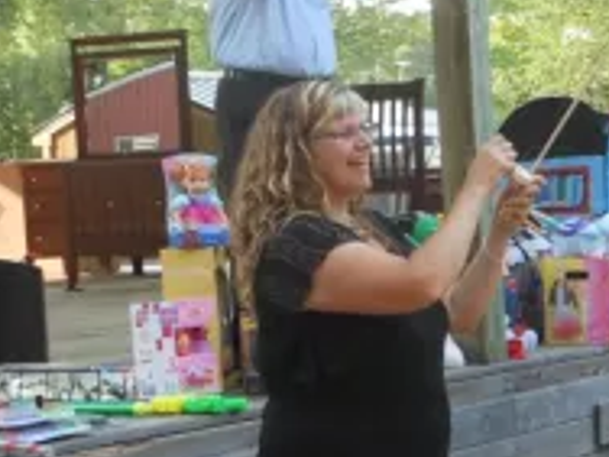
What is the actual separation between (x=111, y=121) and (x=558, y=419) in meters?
4.71

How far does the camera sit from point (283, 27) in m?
4.78

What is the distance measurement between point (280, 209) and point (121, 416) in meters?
1.92

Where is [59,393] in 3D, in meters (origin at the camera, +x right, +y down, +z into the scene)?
(-0.68, 0.47, 4.97)

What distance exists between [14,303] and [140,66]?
6172 mm

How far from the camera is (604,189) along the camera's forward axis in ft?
22.2

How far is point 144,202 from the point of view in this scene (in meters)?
8.85

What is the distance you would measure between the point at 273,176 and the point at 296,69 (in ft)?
6.54

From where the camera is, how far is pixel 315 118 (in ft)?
9.37

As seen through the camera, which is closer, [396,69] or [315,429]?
[315,429]

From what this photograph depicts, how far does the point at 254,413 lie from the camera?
469cm

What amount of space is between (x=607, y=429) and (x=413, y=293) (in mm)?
3367

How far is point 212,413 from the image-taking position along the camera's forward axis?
460 cm

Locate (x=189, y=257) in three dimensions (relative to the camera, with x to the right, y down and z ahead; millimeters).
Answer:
(-301, 81, 4690)

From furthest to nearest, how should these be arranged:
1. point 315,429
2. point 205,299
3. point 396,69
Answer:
point 396,69 > point 205,299 > point 315,429

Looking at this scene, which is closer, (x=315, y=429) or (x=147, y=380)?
(x=315, y=429)

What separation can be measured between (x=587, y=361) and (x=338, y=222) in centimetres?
314

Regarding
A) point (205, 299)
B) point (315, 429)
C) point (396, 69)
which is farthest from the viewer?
point (396, 69)

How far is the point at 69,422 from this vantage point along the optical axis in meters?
4.46

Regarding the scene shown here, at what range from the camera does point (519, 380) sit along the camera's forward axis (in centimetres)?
554

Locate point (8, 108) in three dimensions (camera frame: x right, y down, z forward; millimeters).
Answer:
(-5118, -2095, 31502)

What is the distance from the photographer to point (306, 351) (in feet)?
9.12
